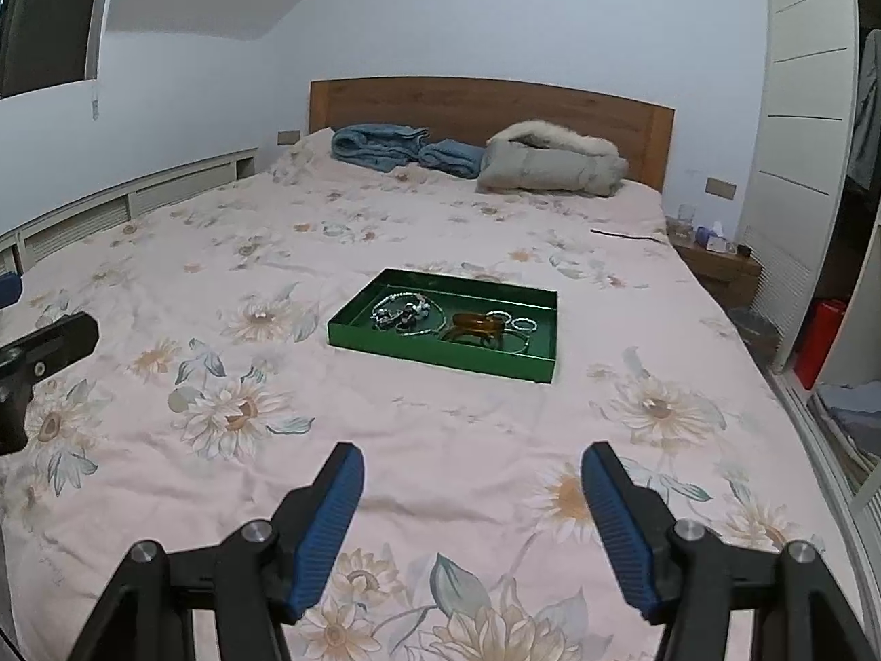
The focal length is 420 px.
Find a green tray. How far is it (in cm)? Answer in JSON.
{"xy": [352, 328], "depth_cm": 52.7}
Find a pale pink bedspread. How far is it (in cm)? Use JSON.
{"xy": [473, 626], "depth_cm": 24.4}
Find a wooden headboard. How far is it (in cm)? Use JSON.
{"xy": [469, 110], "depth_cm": 180.2}
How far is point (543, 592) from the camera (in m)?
0.27
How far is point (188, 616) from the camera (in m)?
0.06
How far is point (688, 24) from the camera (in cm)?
137.3
